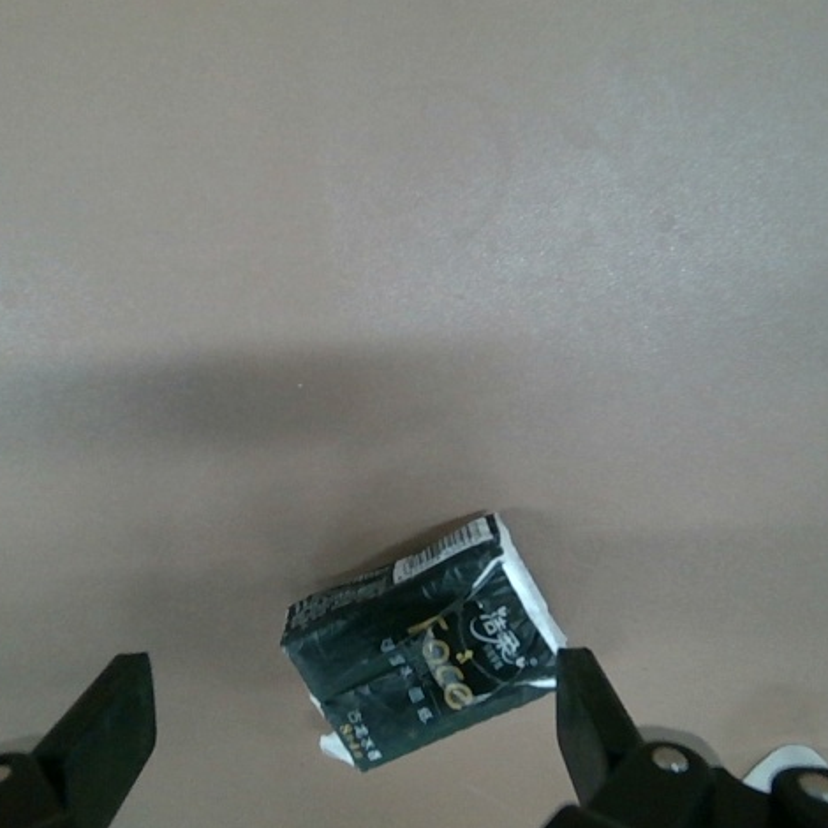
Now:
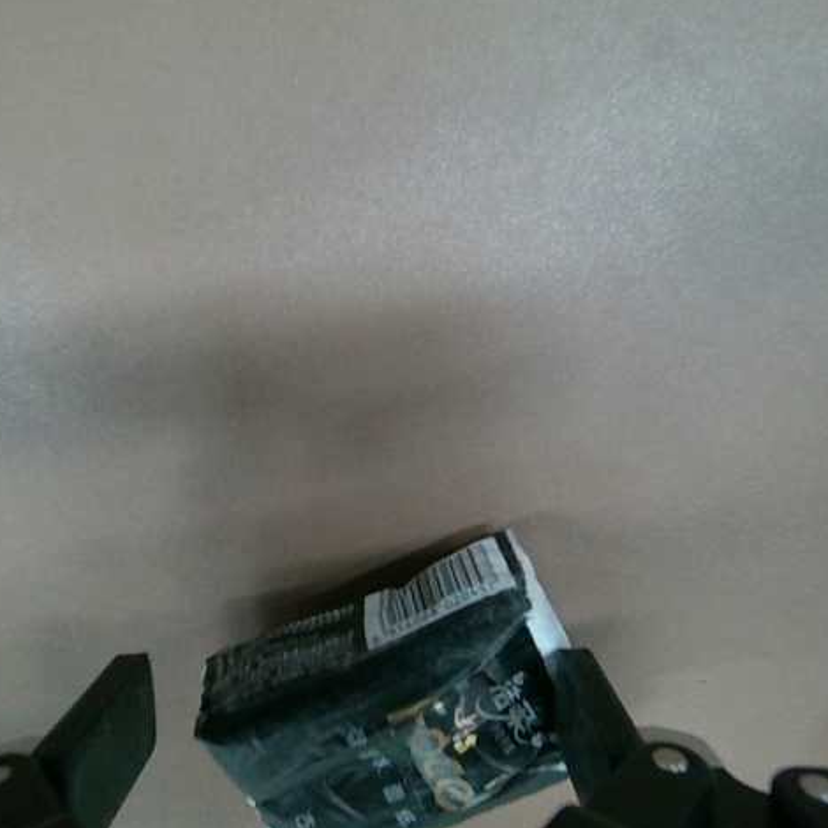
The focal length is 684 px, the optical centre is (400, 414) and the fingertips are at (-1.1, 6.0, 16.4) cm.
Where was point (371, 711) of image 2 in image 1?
[396, 625]
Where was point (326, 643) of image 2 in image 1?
[368, 586]
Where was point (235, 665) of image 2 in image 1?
[307, 604]
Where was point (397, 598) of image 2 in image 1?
[416, 556]
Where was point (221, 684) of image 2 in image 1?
[298, 615]
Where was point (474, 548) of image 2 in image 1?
[470, 524]
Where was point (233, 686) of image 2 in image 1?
[306, 614]
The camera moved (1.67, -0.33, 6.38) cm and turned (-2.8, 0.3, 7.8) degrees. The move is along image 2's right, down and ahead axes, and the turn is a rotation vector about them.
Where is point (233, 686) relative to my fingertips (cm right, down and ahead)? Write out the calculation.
Same point in image 1: (306, 614)
Lens distortion: small
Without the rotation = (306, 614) rotated by (2.8, -0.3, -7.8) degrees = (329, 589)
Shift in y = 589 - 686 = -97 px
Pixels from centre = 589 - 414 = 175 px
Depth = (focal length * move down - pixels from centre * move ahead) / shift = (684 * (-0.33) - 175 * 6.38) / (-97) = (-225.72 - 1116.5) / (-97) = -1342.22 / (-97) = 13.8 cm
Right of the camera = (x - centre x) * depth / focal length = (233 - 400) * 13.8 / 684 = -3.4 cm
Down from the camera = (y - centre y) * depth / focal length = (686 - 414) * 13.8 / 684 = 5.5 cm
From the fingertips = (right, down, depth) - fingertips = (-3.4, 5.5, 13.8) - (-1.1, 6.0, 16.4) = (-2.3, -0.5, -2.6) cm
Would closing now pinch that exact spot? maybe
